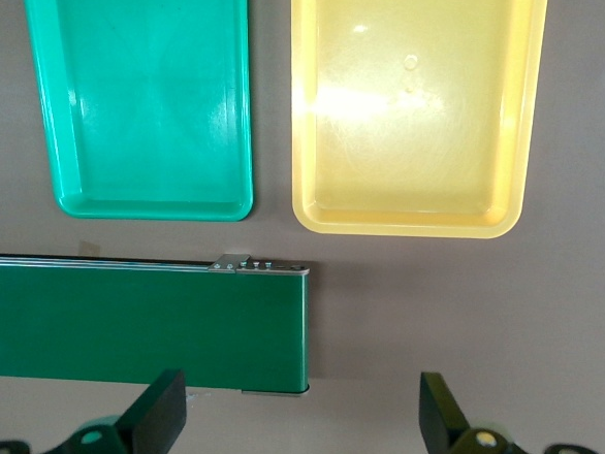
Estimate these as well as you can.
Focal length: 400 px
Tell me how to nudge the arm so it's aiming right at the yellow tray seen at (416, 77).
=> 10.9 cm to the right and 20.6 cm up
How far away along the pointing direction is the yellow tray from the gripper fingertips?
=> approx. 31.5 cm
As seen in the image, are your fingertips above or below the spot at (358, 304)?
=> below
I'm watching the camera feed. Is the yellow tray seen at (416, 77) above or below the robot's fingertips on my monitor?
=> above
